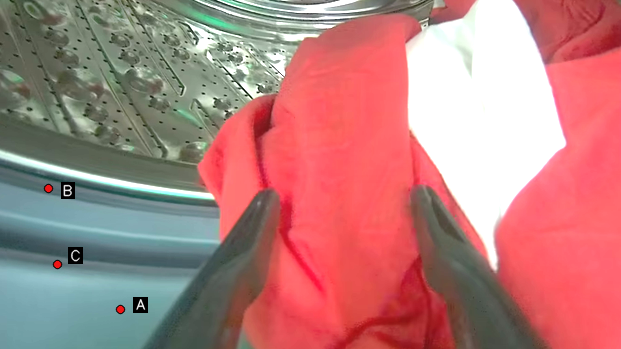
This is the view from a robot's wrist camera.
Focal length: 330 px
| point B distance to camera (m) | 0.132 |
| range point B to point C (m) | 0.032 |
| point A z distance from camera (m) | 0.115 |
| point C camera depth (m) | 0.117 |
